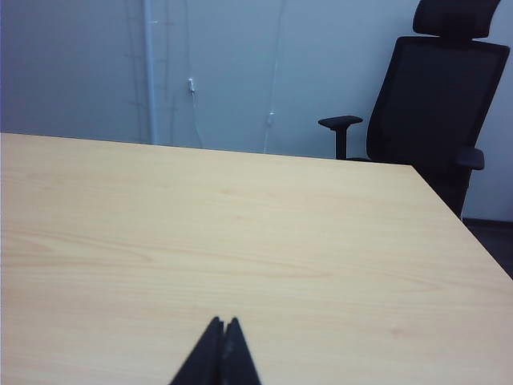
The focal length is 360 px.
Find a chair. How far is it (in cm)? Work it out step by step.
Position in the image: (437, 105)
Edge pixels: (382, 86), (487, 109)
Apparent span = sqrt((487 - 382)**2 + (109 - 86)**2) = 107 px
True span ~ 43.8 cm
Depth = focal length * true span / apparent span = 360 * 43.8 / 107 = 147.4 cm
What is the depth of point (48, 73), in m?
1.80
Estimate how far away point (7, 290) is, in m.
0.34
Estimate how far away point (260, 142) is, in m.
1.88
